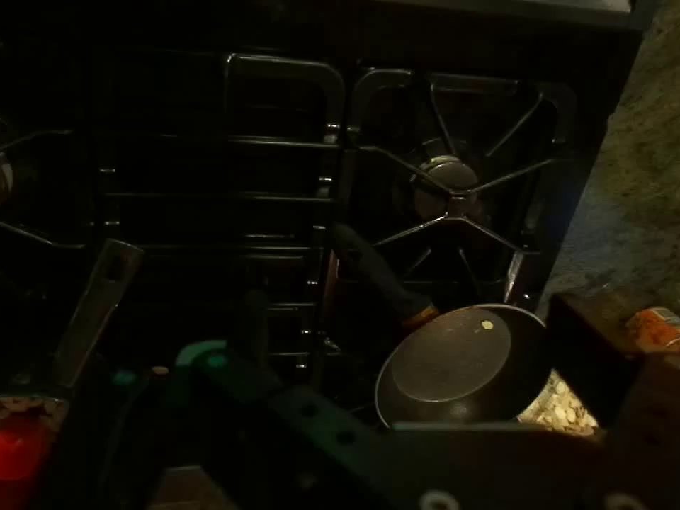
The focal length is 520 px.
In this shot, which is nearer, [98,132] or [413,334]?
[98,132]

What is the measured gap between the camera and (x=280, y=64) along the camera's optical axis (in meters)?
0.418

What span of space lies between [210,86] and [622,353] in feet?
1.225

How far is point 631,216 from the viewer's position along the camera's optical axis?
0.637 meters

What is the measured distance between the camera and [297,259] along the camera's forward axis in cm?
52.2

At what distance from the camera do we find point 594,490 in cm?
7.4

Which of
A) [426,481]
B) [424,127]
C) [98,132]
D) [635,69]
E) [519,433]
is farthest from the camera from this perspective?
[635,69]

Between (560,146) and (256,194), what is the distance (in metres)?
0.297

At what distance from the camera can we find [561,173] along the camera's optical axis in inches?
21.30

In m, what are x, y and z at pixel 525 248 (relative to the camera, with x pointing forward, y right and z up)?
(0.569, 0.196, 0.007)

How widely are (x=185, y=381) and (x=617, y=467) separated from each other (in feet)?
0.266

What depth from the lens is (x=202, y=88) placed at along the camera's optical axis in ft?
1.372

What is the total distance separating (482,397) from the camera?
24.90 inches

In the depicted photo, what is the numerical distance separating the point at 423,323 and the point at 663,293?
403 mm

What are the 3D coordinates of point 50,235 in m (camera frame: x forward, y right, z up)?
(0.435, -0.251, 0.017)

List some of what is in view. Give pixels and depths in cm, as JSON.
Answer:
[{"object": "red-orange cup", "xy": [6, 453], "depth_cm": 48.3}]

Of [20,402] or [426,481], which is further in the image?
[20,402]

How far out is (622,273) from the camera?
682 mm
